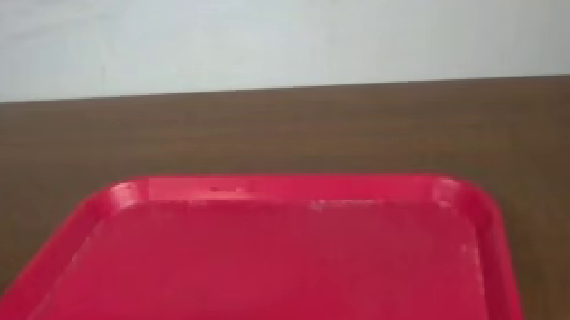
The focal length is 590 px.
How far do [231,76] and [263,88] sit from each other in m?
0.038

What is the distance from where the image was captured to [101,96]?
2.240 ft

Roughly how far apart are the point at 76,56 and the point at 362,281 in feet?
1.502

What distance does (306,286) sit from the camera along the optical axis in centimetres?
35.8

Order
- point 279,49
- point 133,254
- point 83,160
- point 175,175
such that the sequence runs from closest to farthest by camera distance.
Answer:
point 133,254 < point 175,175 < point 83,160 < point 279,49

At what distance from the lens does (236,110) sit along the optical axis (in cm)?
60.4

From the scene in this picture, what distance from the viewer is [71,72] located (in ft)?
2.204

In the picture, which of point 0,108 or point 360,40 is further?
point 0,108

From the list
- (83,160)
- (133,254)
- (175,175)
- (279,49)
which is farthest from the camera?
(279,49)

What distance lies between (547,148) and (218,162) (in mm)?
274

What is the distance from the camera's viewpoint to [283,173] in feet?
1.587

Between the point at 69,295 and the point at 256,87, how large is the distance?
33.6cm

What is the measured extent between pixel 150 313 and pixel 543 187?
0.287m

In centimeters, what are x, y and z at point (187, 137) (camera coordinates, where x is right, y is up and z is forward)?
(-9.3, 2.2, 56.3)

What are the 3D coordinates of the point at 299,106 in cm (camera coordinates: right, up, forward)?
(1.5, 5.4, 59.4)

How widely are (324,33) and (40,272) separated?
362 millimetres

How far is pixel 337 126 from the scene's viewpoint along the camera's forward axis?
1.797 feet

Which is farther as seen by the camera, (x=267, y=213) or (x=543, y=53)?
(x=543, y=53)

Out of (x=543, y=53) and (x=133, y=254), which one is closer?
(x=133, y=254)

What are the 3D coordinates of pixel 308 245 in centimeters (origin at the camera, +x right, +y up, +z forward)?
(1.6, -5.7, 39.3)

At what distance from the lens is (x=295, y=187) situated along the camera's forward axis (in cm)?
44.2

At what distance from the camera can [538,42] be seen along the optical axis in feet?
1.883

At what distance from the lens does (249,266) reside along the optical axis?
1.253 ft
